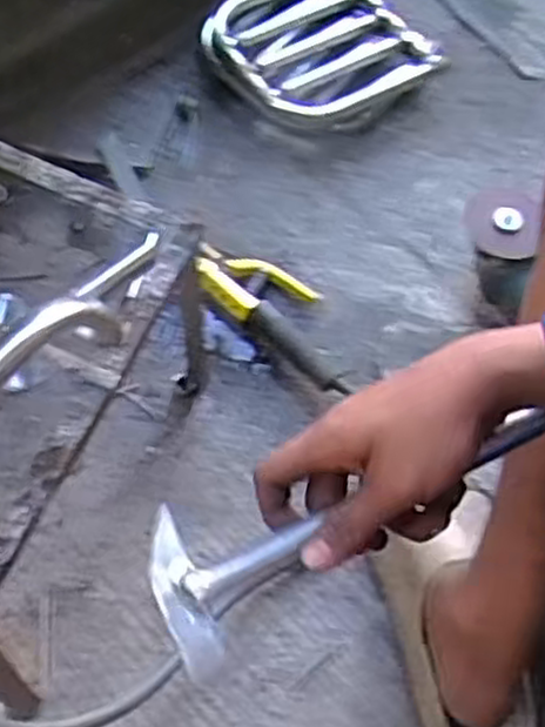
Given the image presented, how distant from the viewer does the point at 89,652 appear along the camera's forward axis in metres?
0.85

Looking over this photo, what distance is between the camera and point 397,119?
3.769 ft

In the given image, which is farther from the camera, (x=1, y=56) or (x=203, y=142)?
(x=203, y=142)

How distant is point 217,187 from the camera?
43.18 inches

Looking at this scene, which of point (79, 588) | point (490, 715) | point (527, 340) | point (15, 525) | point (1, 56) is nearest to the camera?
point (527, 340)

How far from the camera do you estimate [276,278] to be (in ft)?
3.41

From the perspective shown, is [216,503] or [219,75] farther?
[219,75]

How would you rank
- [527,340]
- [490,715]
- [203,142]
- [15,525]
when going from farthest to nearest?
1. [203,142]
2. [490,715]
3. [15,525]
4. [527,340]

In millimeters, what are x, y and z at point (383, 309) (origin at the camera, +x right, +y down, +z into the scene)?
(129, -64, 1042)

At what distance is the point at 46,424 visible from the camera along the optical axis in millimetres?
941

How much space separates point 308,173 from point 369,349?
10.17 inches

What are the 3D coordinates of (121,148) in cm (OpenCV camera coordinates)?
(-19.0, -27.1, 108.5)

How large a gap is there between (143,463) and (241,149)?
1.436 feet

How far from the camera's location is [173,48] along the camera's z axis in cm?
114.0

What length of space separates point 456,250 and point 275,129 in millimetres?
275

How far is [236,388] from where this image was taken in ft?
3.23

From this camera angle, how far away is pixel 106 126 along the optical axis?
1099mm

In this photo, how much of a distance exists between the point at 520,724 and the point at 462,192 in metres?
0.61

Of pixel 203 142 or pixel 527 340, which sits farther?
pixel 203 142

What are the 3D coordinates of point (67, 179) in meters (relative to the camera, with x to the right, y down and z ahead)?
(-0.177, -0.159, 0.742)

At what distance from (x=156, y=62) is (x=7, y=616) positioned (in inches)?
27.81

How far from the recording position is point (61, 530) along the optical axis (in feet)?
2.95

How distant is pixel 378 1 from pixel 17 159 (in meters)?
0.67
